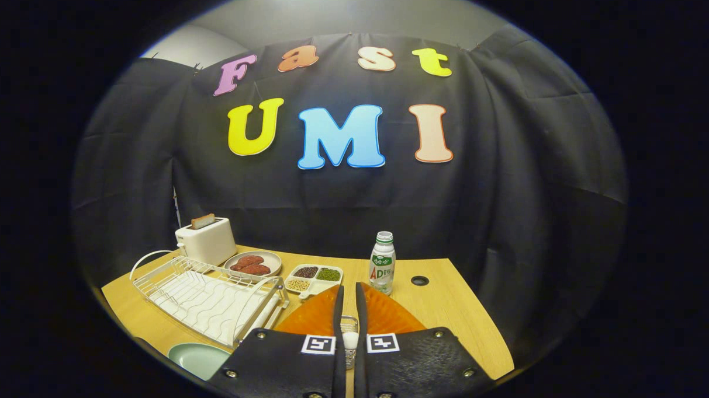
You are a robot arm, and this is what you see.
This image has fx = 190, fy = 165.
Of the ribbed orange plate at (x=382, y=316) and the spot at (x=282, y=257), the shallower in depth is the ribbed orange plate at (x=382, y=316).
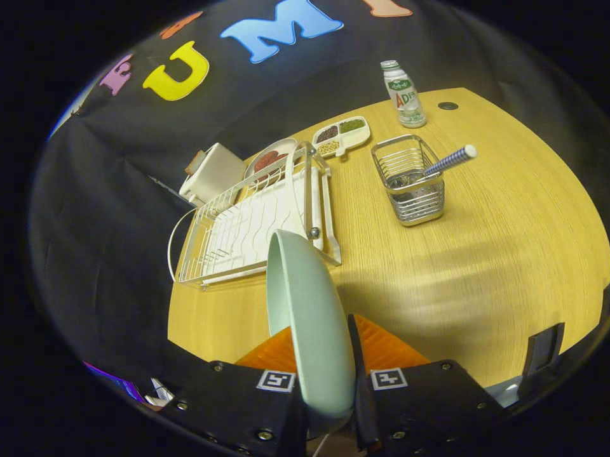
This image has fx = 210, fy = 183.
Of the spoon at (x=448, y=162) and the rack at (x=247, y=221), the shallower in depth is the spoon.
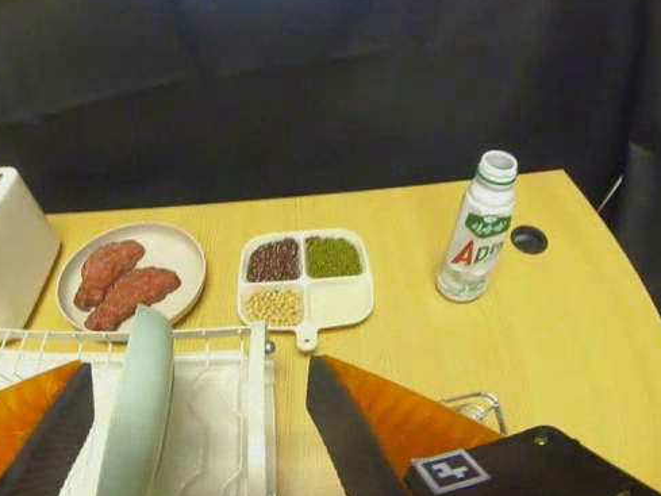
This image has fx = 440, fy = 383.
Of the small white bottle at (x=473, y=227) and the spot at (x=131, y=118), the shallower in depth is the small white bottle at (x=473, y=227).
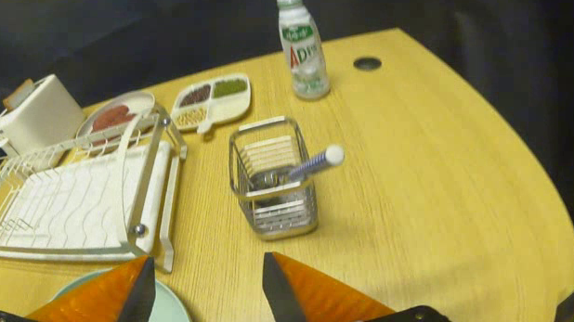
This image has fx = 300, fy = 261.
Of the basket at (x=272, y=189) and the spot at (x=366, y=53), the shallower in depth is the basket at (x=272, y=189).
